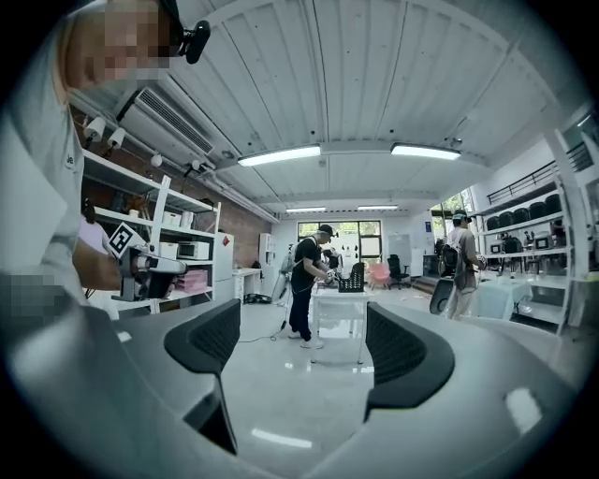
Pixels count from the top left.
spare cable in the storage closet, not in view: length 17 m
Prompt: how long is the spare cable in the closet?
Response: The spare cable is 17 m long.

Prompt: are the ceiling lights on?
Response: Yes, the ceiling lights are on.

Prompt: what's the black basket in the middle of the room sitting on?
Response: A white table

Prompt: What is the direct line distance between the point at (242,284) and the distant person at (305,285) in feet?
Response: About 6 ft

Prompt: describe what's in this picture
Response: A fisheye view past two dark gripper fingers shows a bright workshop with a person close by on the left, others standing further back, and shelves along both sides.

